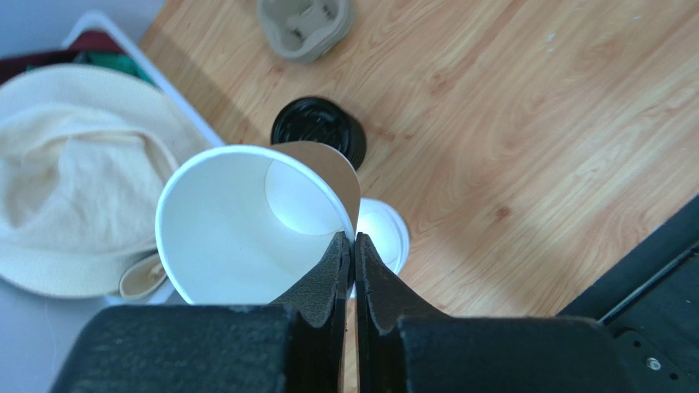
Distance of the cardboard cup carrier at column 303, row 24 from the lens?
45.6 cm
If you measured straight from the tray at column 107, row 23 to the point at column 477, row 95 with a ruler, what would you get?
47.7 cm
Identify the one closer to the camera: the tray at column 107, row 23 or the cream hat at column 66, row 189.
the cream hat
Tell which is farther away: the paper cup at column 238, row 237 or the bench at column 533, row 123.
the bench
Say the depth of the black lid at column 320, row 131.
38.6 cm
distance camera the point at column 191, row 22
54.1 cm
